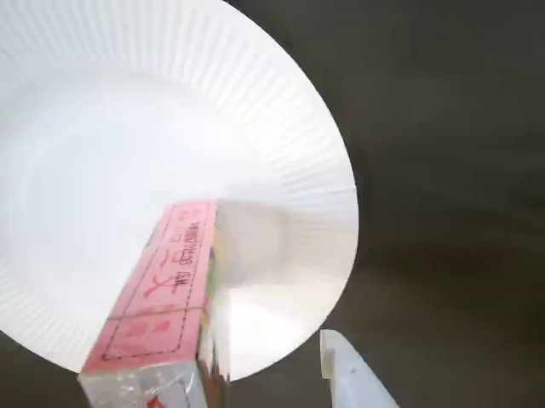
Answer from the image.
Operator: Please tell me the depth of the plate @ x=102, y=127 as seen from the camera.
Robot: about 0.128 m
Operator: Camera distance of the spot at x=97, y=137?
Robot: about 0.130 m
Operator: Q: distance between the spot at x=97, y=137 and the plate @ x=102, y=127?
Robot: about 0.005 m
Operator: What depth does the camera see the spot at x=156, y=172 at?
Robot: about 0.135 m
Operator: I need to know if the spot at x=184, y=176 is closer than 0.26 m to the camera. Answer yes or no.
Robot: yes
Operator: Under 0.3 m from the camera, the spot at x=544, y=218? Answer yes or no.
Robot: yes
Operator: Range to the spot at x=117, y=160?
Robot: about 0.134 m
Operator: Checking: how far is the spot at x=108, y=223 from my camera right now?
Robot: about 0.146 m
